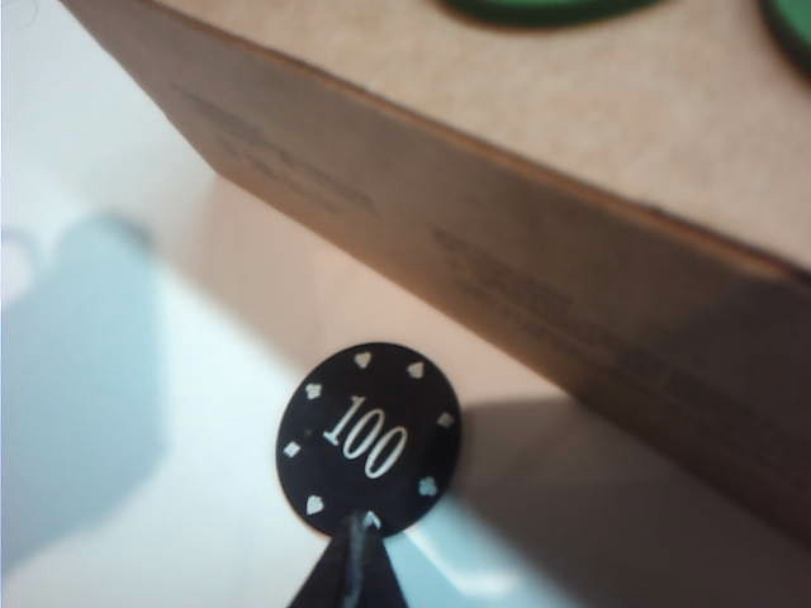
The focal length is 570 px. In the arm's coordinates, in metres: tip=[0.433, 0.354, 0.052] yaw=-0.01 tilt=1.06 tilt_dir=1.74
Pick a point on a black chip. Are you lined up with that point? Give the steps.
Black chip: pixel (370, 431)
Where the gripper would land if it went straight down: (376, 532)
Gap right in the picture ≈ -0.002 m
Gap up in the picture ≈ 0.018 m
Picture right, in the arm's axes = (cos(yaw), sin(yaw)) = (cos(-0.01), sin(-0.01)) = (1.000, -0.010)
Picture up, in the arm's axes = (-sin(yaw), cos(yaw)) = (0.010, 1.000)
Move = gap right × picture right + gap up × picture up = -0.002 × (1.000, -0.010) + 0.018 × (0.010, 1.000) = (-0.002, 0.018) m
Goal = tip + move = (0.433, 0.354) + (-0.002, 0.018) = (0.431, 0.372) m
Length of the move = √((-0.002)² + 0.018²) = 0.018 m
Lined up (within 0.02 m)? 0.018 < 0.02, so yes
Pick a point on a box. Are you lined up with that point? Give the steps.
Box: pixel (589, 190)
Where the gripper would land if it went straight down: (376, 532)
Gap right in the picture ≈ 0.041 m
Gap up in the picture ≈ 0.018 m
Picture right, in the arm's axes = (cos(yaw), sin(yaw)) = (cos(-0.01), sin(-0.01)) = (1.000, -0.010)
Picture up, in the arm's axes = (-sin(yaw), cos(yaw)) = (0.010, 1.000)
Move = gap right × picture right + gap up × picture up = 0.041 × (1.000, -0.010) + 0.018 × (0.010, 1.000) = (0.041, 0.018) m
Goal = tip + move = (0.433, 0.354) + (0.041, 0.018) = (0.474, 0.372) m
Length of the move = √(0.041² + 0.018²) = 0.045 m
Lined up (within 0.02 m)? 0.045 ≥ 0.02, so no
